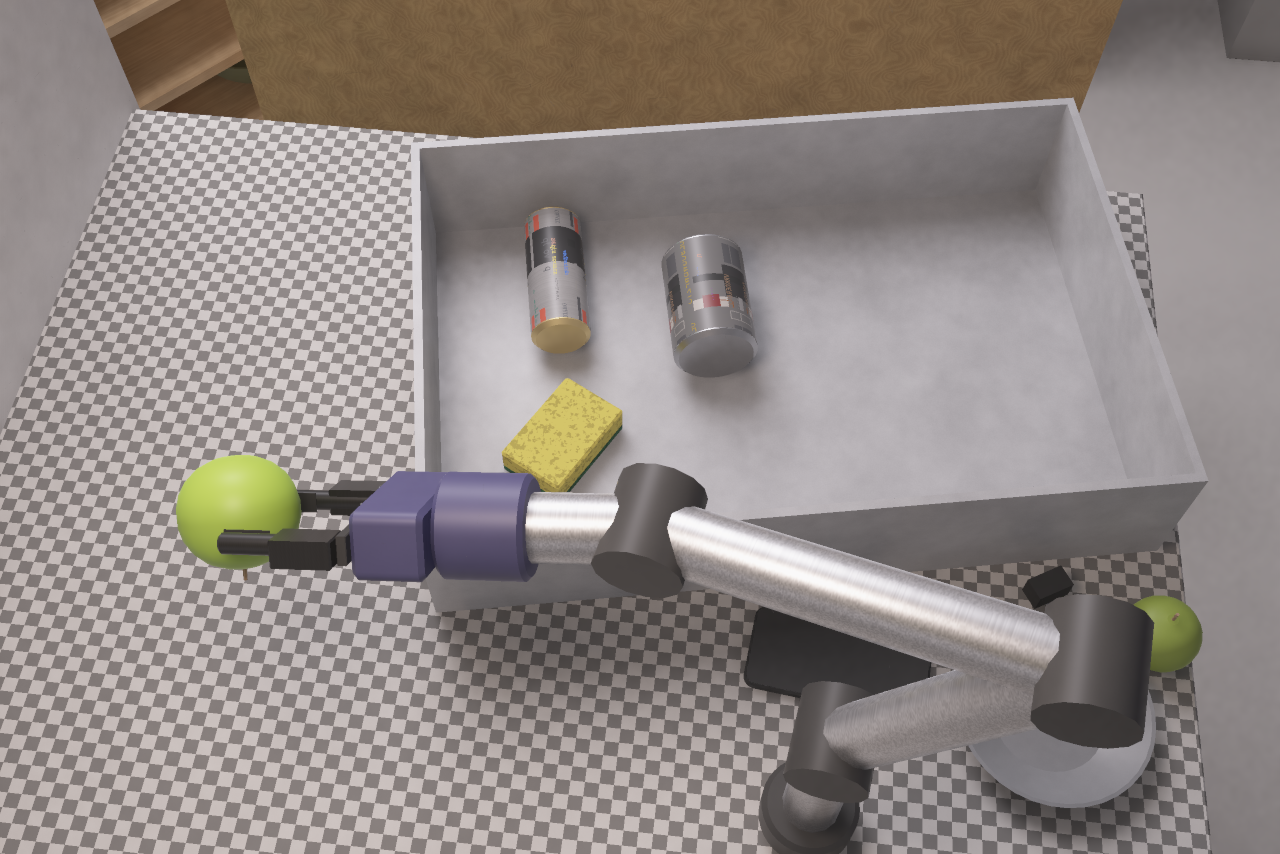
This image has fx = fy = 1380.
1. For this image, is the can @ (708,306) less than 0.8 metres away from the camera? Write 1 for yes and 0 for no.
0
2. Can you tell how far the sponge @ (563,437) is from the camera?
1.17 metres
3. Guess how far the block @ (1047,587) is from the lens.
1.11 metres
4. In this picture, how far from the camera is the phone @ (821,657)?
1.09 metres
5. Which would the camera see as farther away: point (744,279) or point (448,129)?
point (448,129)
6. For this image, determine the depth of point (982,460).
1.19 metres
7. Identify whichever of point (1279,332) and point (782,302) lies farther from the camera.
point (1279,332)
